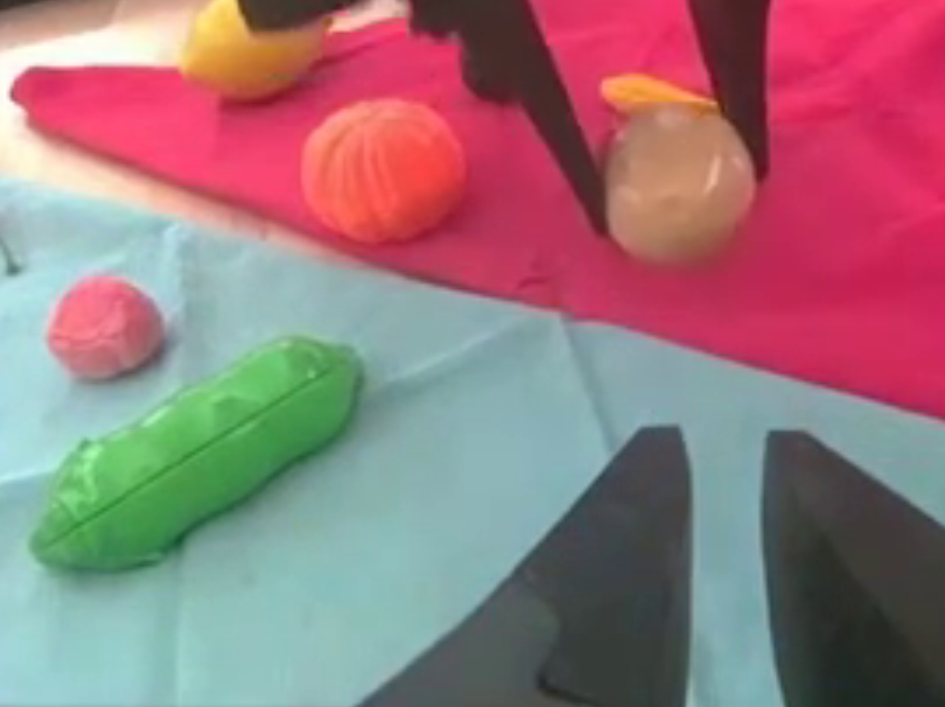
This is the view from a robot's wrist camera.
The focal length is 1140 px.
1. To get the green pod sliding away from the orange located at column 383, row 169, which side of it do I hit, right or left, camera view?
Right.
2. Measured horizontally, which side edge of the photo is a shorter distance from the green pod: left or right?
Left.
